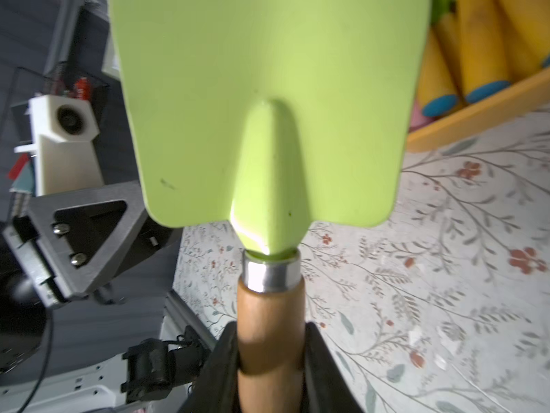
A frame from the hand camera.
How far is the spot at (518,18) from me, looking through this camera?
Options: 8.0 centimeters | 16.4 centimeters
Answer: 16.4 centimeters
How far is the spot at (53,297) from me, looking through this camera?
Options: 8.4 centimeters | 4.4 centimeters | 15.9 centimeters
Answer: 15.9 centimeters
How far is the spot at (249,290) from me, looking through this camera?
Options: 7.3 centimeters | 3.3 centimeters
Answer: 7.3 centimeters
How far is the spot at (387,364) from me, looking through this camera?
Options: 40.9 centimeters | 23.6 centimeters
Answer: 23.6 centimeters
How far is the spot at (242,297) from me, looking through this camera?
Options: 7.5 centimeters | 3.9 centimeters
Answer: 7.5 centimeters
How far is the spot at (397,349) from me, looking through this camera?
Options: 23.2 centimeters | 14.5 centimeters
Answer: 23.2 centimeters
